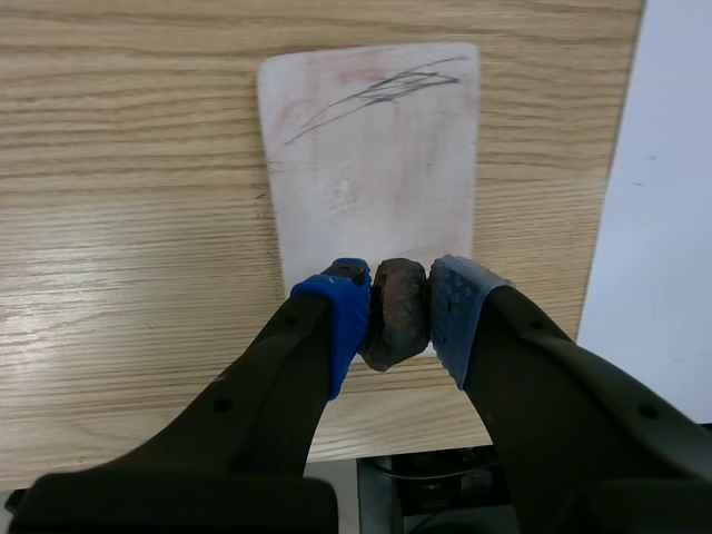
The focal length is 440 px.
Operator: With the gripper camera view in mind, would the white streak plate @ [373, 179] be narrower than 42 mm? (yes/no)
Robot: No
Operator: To get the rough brown-grey mineral @ [395, 323] to the white streak plate @ [373, 179], which way does it have to go in the frame: down or up?
Robot: Up
